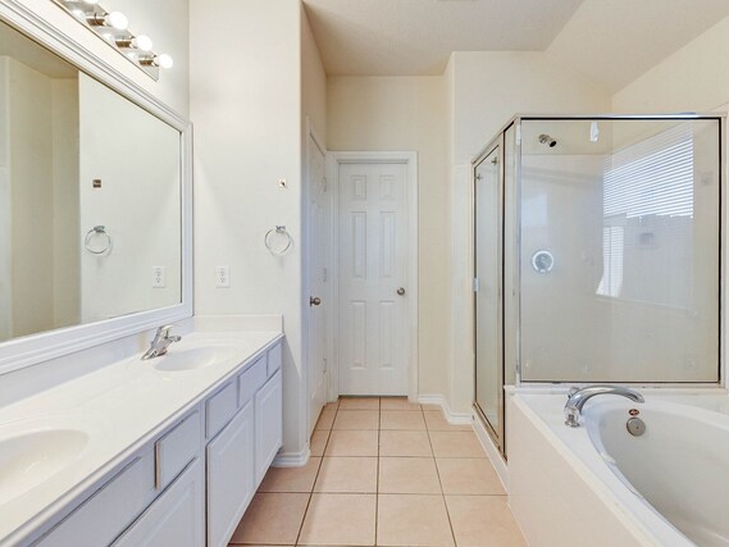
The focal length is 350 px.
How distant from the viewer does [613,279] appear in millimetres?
2077

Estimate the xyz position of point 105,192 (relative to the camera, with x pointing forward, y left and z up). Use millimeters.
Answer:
(1421, 1055, 329)

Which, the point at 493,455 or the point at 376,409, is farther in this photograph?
the point at 376,409

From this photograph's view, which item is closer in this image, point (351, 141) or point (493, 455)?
point (493, 455)

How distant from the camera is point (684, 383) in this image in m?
1.71

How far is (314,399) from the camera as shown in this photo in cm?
240

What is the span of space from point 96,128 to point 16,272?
64 cm

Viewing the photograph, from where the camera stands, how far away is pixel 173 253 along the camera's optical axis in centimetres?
185

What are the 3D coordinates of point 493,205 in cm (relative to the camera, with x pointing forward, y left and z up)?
(214, -80, 42)

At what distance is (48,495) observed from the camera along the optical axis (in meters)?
0.63

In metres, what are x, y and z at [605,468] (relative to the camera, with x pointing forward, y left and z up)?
(1.05, -0.73, -0.59)

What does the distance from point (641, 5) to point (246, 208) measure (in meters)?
2.39

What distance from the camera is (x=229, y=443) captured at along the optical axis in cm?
133

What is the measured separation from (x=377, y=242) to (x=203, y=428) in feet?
6.71

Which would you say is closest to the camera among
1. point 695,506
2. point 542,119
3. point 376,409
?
point 695,506

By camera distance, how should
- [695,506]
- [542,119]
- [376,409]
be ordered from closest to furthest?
[695,506]
[542,119]
[376,409]

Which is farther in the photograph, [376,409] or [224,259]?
[376,409]

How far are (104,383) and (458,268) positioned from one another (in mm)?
2137

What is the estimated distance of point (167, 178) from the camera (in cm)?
181

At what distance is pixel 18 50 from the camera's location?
1082mm

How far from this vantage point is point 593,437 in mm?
1295

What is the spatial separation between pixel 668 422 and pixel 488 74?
2366 millimetres

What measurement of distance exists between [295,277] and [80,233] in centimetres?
95
